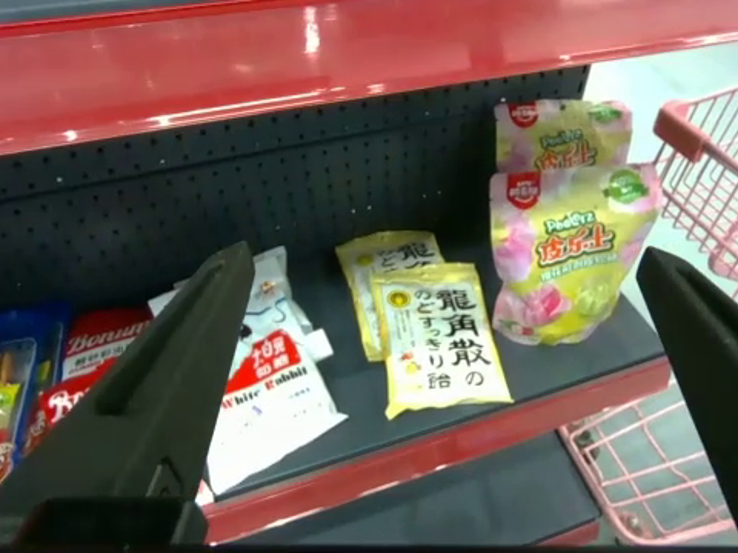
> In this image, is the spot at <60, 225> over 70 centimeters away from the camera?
No.
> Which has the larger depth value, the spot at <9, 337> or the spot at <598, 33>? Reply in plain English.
the spot at <9, 337>
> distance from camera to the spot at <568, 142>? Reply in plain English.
Looks like 58.2 centimeters.
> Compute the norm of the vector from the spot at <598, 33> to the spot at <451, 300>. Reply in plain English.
Best guess: 39.5 centimeters.
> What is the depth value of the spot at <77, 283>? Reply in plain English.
That's 61.1 centimeters.
